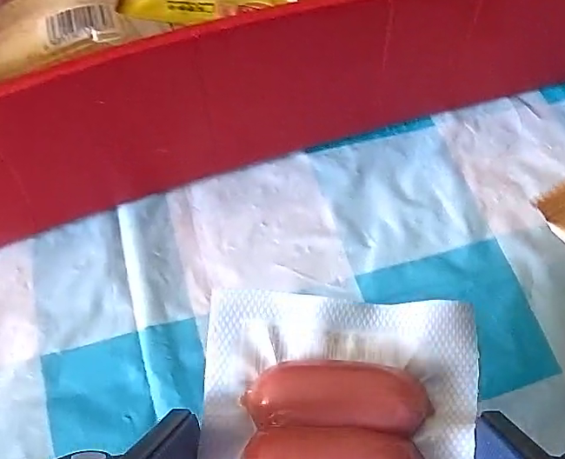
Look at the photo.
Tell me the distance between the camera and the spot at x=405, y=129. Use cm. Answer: 25.6
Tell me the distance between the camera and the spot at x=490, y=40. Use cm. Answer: 23.1
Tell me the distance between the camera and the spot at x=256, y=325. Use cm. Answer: 16.1
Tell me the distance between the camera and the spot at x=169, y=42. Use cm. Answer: 18.6
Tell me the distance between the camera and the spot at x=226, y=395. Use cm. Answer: 15.3
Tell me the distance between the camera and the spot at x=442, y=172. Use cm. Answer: 24.4
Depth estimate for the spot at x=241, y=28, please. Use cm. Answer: 19.0
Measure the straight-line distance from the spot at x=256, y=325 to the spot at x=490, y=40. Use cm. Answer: 14.6
